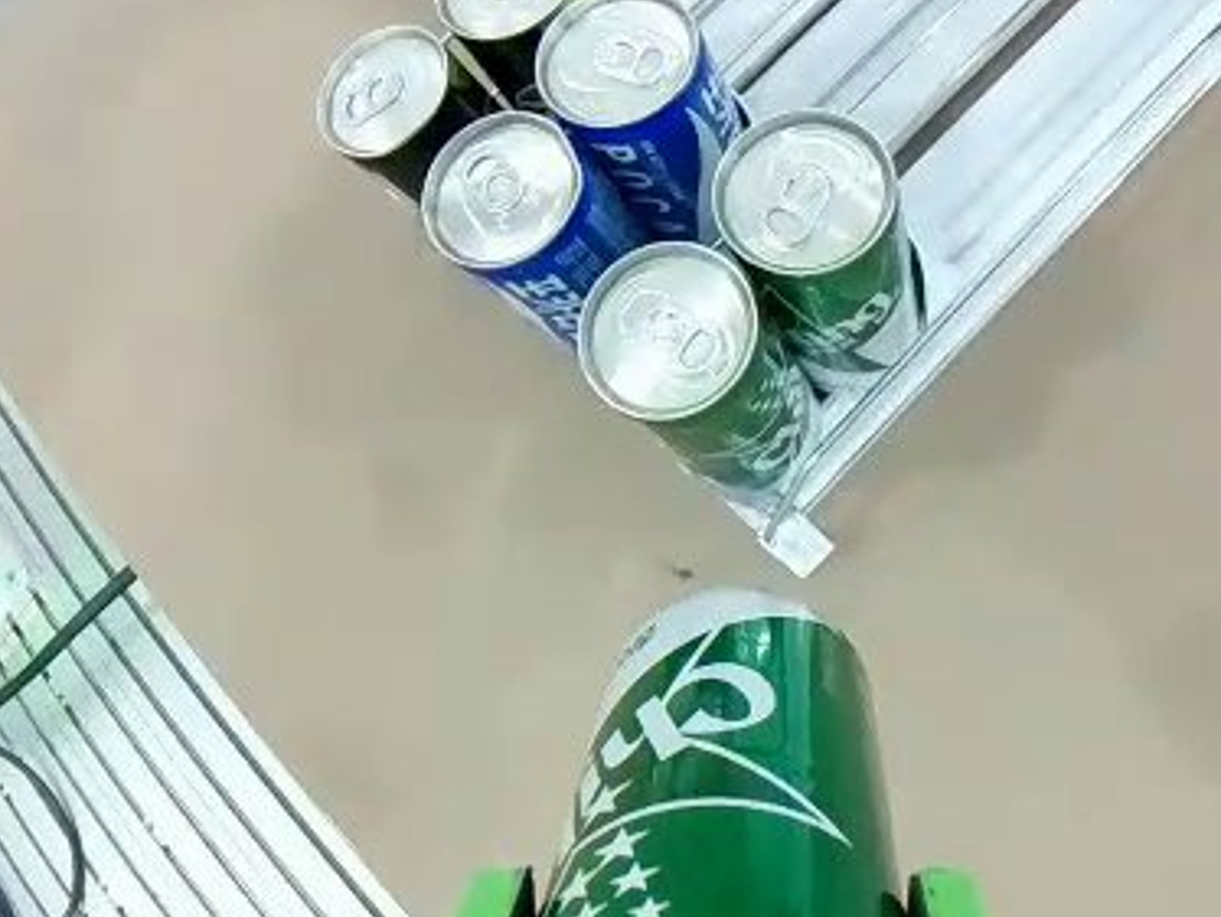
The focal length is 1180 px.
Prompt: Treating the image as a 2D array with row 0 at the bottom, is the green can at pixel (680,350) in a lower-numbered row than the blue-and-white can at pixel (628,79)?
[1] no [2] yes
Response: 2

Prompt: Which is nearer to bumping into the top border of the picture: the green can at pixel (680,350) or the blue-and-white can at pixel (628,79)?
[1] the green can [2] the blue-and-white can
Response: 2

